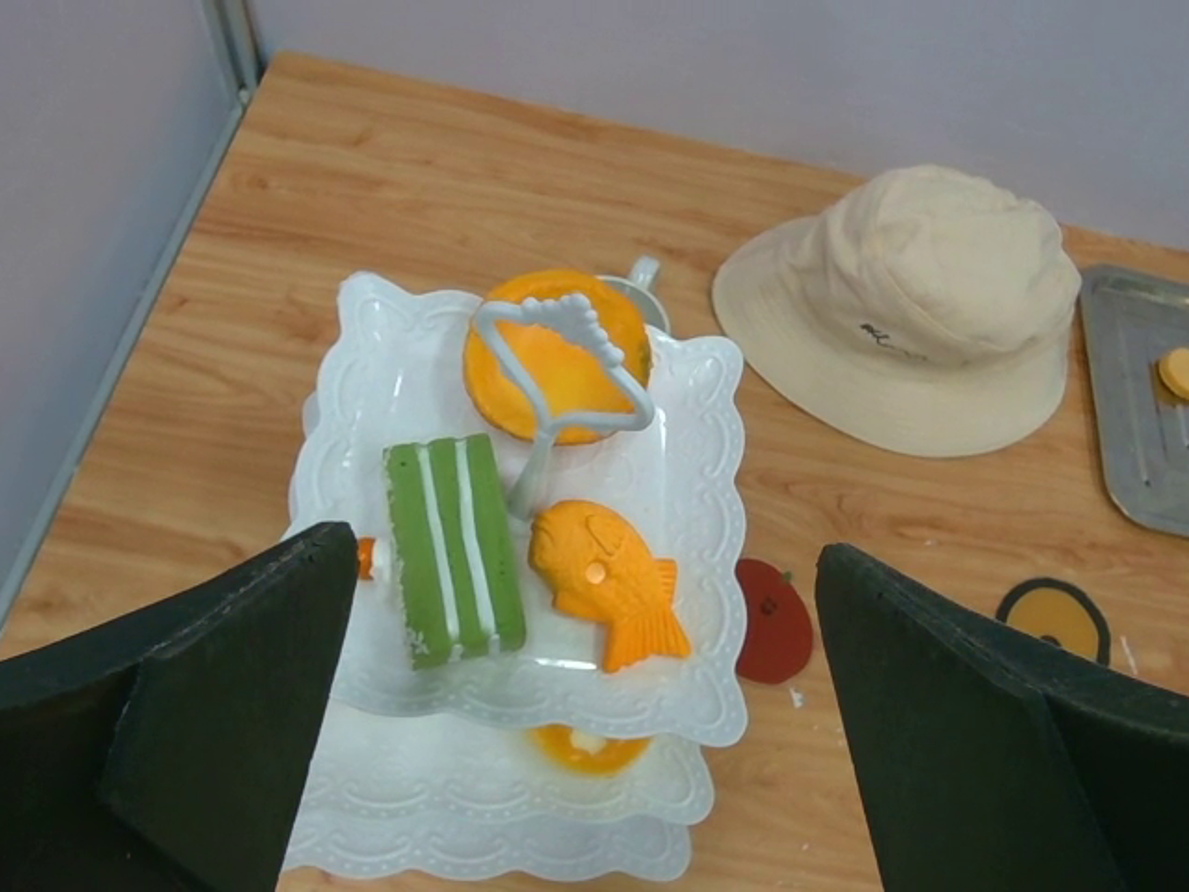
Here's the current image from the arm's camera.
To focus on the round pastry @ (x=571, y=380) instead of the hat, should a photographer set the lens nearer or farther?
nearer
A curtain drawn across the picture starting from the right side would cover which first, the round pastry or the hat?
the hat
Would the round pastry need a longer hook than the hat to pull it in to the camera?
no
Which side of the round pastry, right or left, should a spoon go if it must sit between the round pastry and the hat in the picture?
right
